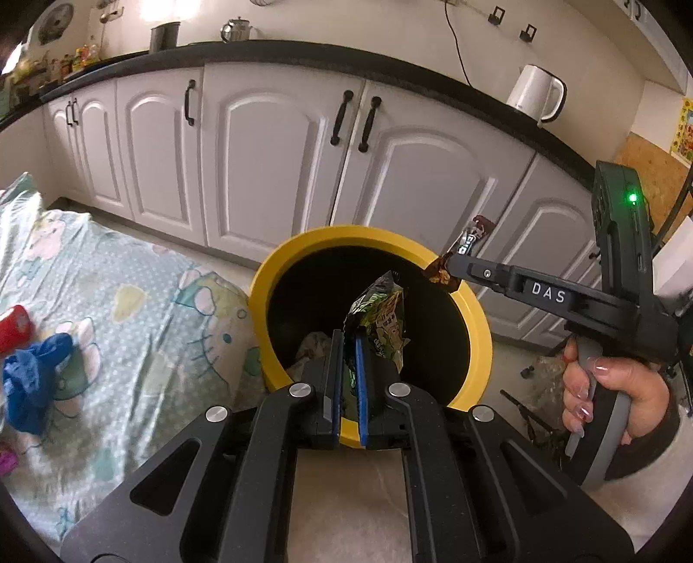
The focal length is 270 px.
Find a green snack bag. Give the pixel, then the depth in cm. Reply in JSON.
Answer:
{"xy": [383, 318], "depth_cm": 13.8}

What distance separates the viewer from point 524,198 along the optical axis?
0.520m

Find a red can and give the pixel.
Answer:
[15,323]

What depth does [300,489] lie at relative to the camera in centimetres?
15.9

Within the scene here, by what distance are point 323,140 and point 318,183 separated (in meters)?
0.111

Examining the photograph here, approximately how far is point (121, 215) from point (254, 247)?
2.310 feet

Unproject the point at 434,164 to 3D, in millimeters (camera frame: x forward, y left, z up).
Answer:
(526, -193, 244)

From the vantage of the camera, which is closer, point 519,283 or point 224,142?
point 519,283

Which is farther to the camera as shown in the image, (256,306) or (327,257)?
(327,257)

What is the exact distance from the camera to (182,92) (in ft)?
1.544

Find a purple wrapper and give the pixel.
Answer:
[5,460]

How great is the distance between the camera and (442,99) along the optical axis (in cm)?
41.9

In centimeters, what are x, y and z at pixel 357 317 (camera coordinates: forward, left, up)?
(11.9, -0.5, -1.9)

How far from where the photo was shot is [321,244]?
33.6 centimetres

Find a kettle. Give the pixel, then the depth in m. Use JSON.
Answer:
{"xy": [535, 93], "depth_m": 0.578}

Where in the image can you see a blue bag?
[33,373]

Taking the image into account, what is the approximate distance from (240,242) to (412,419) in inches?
32.65

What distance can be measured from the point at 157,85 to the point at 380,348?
2.761ft

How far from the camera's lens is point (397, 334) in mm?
153

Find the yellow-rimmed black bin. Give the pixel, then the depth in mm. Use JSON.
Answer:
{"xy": [260, 299], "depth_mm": 249}

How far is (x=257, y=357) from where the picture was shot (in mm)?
196

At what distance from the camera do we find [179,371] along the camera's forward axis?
135mm

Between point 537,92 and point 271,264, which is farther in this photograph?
point 537,92
